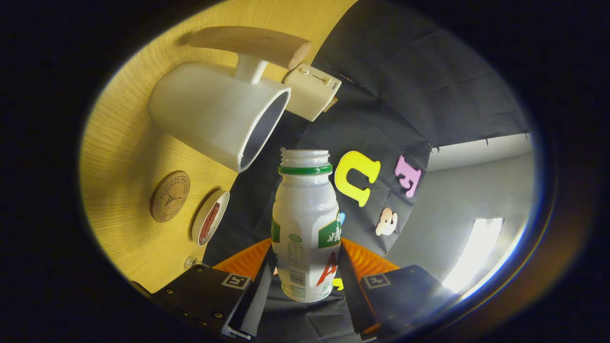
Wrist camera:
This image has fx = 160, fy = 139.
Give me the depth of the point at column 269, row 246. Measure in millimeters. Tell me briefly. Maybe 123 millimetres.
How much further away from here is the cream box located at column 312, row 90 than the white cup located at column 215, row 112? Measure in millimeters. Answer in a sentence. The cream box located at column 312, row 90 is farther by 352 millimetres.
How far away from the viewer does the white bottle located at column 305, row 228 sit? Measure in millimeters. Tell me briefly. That's 98 millimetres.
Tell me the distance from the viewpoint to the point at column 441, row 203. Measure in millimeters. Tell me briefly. I'd estimate 1506 millimetres.
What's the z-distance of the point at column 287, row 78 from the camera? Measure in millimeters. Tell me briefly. That's 390 millimetres.
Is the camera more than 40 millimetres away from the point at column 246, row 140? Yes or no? yes
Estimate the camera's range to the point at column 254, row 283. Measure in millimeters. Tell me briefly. It's roughly 69 millimetres from the lens.
